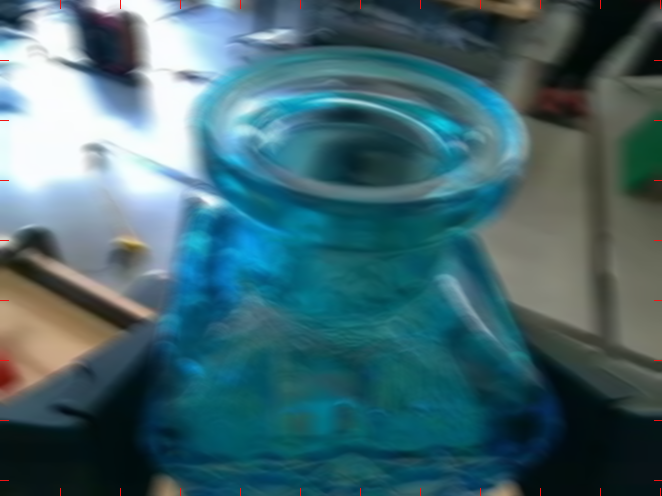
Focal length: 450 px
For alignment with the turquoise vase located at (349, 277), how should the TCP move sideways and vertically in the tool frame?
Right by 0.0 centimeters; up by 2.7 centimeters.
